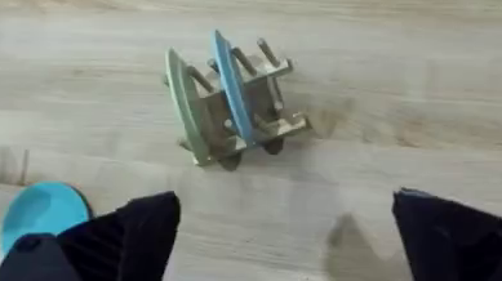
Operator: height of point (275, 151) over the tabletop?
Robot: about 0.000 meters
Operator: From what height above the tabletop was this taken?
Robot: about 0.471 meters
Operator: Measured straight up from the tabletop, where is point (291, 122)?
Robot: about 0.019 meters
